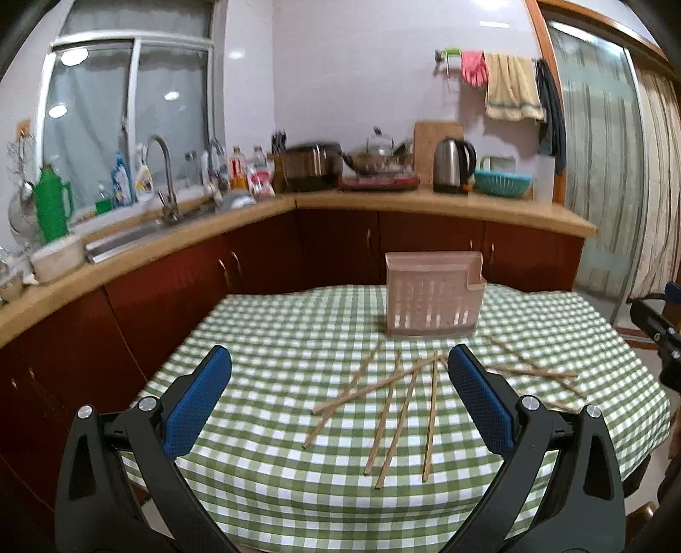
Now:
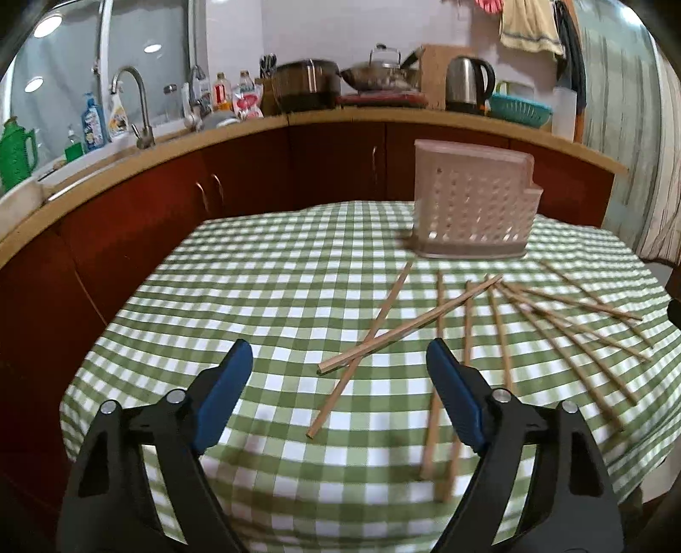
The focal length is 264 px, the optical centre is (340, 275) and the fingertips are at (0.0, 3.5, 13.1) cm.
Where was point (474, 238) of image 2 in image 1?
[429, 325]
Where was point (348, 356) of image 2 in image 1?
[329, 404]
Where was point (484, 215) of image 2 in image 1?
[436, 308]
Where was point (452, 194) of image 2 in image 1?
[409, 296]
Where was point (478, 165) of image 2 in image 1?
[428, 275]
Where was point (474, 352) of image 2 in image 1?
[410, 405]
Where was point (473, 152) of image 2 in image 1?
[426, 265]
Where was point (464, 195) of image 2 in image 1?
[418, 296]
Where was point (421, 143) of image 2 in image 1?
[388, 259]
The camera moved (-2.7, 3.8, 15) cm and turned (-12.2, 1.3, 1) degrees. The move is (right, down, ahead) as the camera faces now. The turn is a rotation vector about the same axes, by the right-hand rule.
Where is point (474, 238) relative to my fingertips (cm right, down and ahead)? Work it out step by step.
Match in image 1: (429, 325)
Lens distortion: too large to triangulate
Depth by eye ≈ 31.3 cm
Right of the camera ≈ 17.6 cm
Down from the camera ≈ -4.8 cm
From the fingertips = (right, down, depth) − fingertips = (17.6, -4.8, 31.3) − (0.0, 3.5, 13.1) = (17.6, -8.3, 18.2) cm
Between the fingers? no
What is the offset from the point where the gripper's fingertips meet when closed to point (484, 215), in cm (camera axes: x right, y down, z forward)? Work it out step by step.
Match in image 1: (436, 308)
Lens distortion: too large to triangulate
Depth by eye ≈ 29.1 cm
Right of the camera ≈ 18.2 cm
Down from the camera ≈ -7.5 cm
From the fingertips = (right, down, depth) − fingertips = (18.2, -7.5, 29.1) − (0.0, 3.5, 13.1) = (18.2, -11.0, 16.0) cm
Between the fingers? no
